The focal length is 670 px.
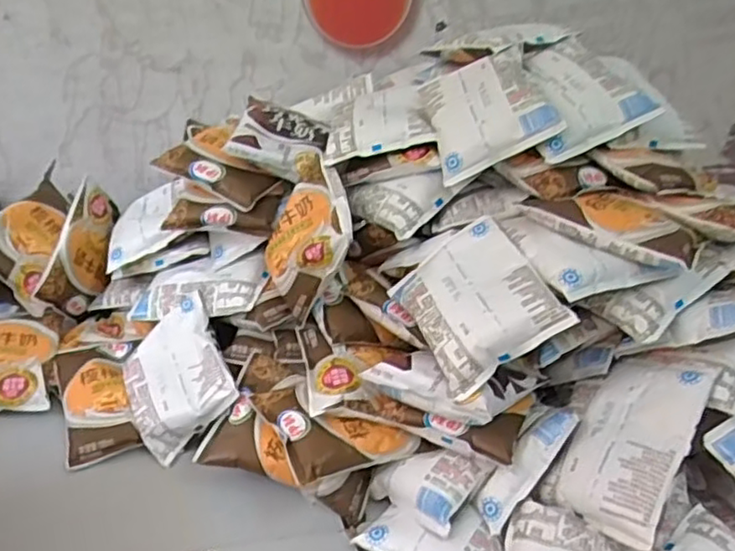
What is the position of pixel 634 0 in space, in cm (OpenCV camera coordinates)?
(32.1, -33.2, 80.2)

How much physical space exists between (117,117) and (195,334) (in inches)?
11.24

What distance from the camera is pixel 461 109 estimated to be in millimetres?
531

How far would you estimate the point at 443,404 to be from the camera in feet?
1.433

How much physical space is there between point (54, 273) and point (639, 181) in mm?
495

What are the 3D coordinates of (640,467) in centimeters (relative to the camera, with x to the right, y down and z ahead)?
(17.2, 12.1, 42.0)

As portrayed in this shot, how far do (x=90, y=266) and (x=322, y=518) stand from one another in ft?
1.111

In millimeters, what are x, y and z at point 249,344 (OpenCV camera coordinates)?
(-99, 58, 559)

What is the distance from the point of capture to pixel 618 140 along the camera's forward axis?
20.39 inches

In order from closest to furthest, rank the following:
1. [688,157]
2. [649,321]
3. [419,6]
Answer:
1. [649,321]
2. [688,157]
3. [419,6]

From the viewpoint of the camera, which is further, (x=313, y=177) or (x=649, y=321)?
(x=313, y=177)

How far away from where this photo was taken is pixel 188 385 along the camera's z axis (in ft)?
1.712

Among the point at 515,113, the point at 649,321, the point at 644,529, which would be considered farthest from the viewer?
the point at 515,113

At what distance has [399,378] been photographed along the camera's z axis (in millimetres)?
458

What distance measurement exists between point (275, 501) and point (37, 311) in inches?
11.68

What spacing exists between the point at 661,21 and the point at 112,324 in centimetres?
73.7

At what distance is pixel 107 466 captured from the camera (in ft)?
1.634

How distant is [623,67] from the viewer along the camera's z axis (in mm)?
574

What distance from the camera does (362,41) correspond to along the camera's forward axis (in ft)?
2.411

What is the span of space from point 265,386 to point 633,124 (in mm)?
344

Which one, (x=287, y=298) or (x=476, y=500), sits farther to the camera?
(x=287, y=298)

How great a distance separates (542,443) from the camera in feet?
1.481
